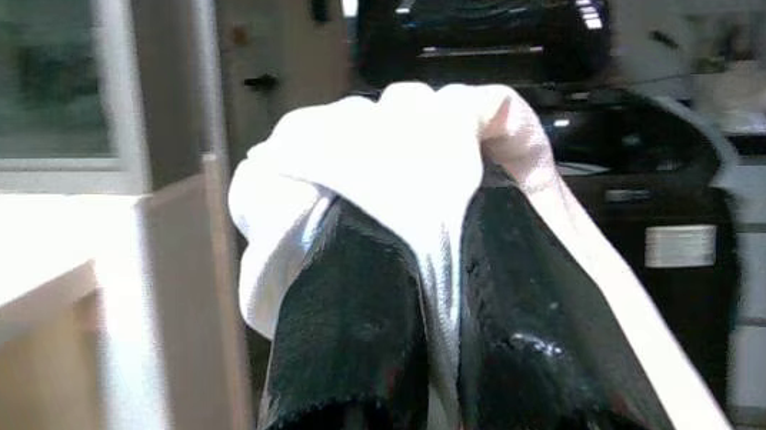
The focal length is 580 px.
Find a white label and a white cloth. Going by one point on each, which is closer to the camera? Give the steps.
White label: at (673, 246), depth ≈ 65.3 cm
White cloth: at (400, 156), depth ≈ 7.8 cm
Comparison: 7.8 < 65.3
Closer: white cloth
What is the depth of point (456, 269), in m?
0.066
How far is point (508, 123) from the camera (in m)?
0.089
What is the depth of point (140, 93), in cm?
62.4
